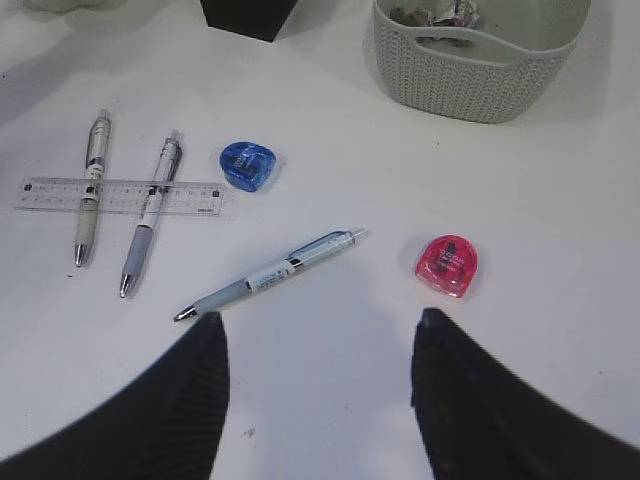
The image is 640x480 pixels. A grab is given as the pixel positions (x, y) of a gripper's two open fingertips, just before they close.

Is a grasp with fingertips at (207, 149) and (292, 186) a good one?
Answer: Yes

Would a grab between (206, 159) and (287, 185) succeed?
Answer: Yes

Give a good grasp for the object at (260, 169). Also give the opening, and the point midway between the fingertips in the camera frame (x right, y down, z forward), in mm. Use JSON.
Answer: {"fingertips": [[211, 180], [289, 156]], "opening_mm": 65, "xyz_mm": [-58, -43, 398]}

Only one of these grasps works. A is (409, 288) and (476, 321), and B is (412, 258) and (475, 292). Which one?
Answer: B

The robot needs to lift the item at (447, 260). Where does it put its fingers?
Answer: [[408, 250], [487, 284]]

